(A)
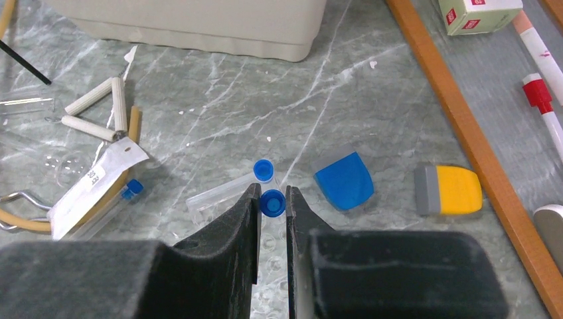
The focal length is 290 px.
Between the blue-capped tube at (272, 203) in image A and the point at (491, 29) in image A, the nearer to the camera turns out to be the blue-capped tube at (272, 203) in image A.
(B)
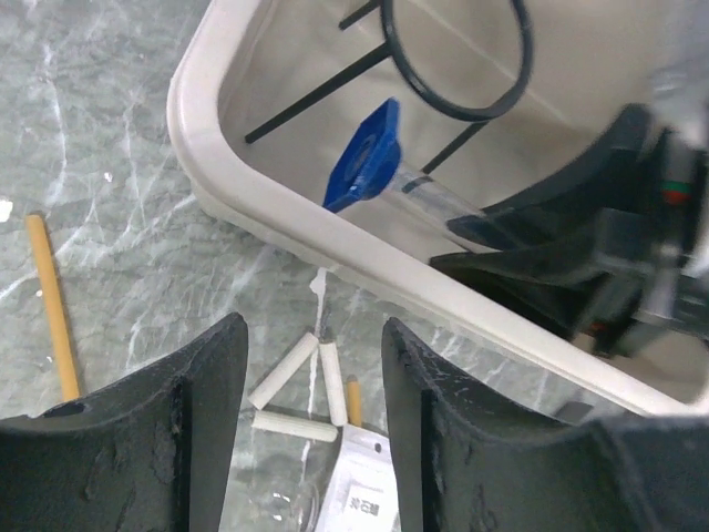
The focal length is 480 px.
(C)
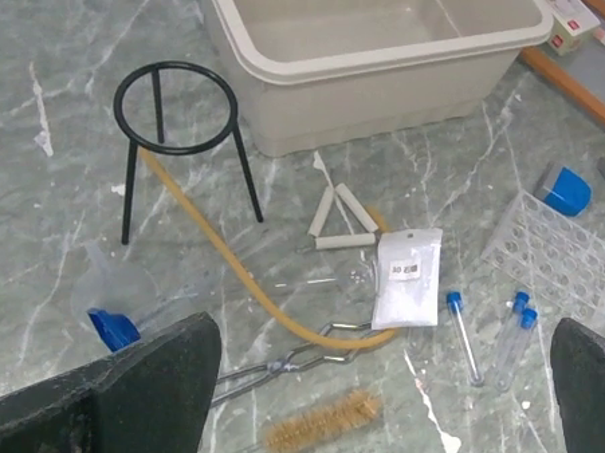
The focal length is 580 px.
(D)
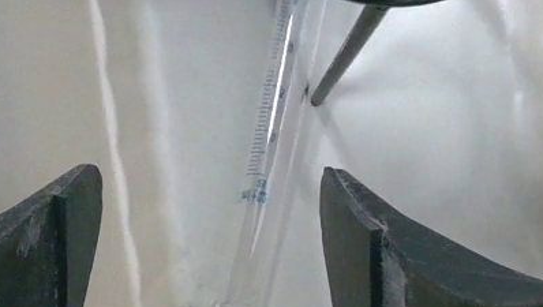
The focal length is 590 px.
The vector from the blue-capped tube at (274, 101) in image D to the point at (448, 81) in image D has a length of 0.076 meters.
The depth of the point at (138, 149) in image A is 0.251 meters.
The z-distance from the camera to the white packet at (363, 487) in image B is 0.296 meters.
